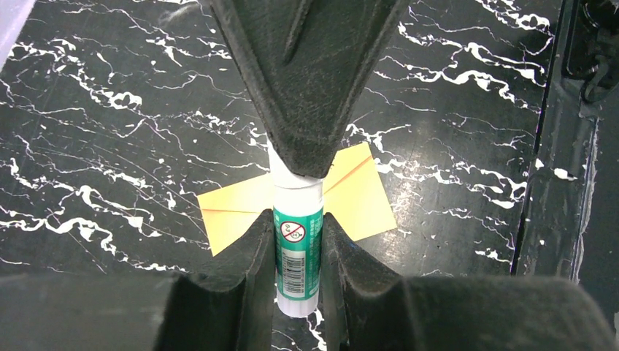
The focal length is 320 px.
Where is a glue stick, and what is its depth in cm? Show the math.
Pixel: (299, 202)
Opposite edges: (275, 229), (321, 226)
Apparent size = sqrt((321 - 275)^2 + (229 - 226)^2) = 46 px
True size ≈ 1.7 cm
Distance = focal length * true size / apparent size = 320 * 1.7 / 46 = 11.8 cm
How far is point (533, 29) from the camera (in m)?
0.42
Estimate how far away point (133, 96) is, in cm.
41.2
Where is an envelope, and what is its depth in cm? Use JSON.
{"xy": [233, 205], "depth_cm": 38.3}
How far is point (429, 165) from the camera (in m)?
0.39
